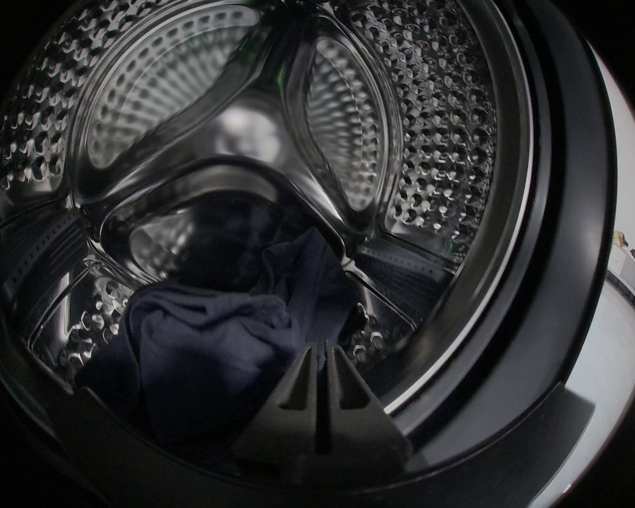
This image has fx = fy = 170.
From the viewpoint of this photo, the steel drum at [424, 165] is 9 inches away.
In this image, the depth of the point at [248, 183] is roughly 7 inches.
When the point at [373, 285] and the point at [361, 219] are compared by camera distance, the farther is the point at [361, 219].
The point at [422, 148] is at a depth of 9 inches.
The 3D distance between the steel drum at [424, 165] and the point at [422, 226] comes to 4 inches.
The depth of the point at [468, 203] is 7 inches.
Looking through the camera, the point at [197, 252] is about 8 inches away.
